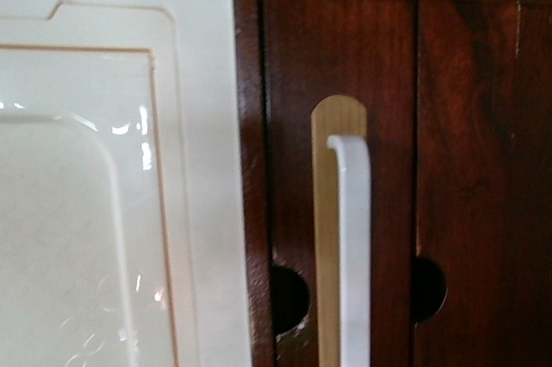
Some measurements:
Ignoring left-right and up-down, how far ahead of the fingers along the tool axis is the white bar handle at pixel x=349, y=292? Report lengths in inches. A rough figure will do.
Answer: 2in
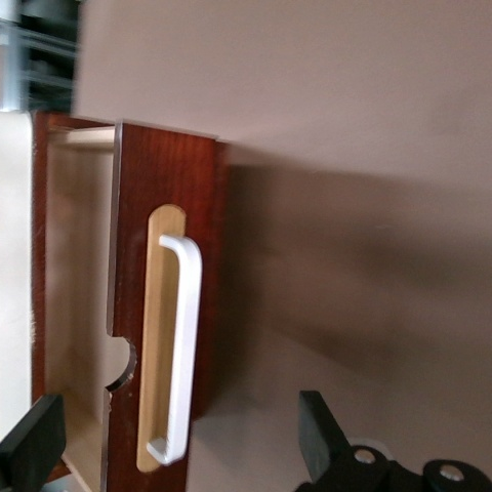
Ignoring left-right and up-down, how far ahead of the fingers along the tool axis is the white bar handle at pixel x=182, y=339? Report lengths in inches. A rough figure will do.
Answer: 4in
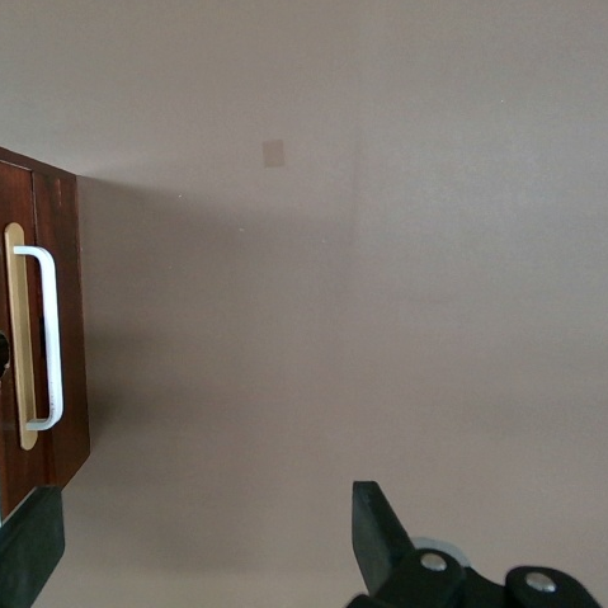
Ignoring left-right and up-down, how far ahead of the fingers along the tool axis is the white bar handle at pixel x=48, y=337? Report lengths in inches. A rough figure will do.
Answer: 11in
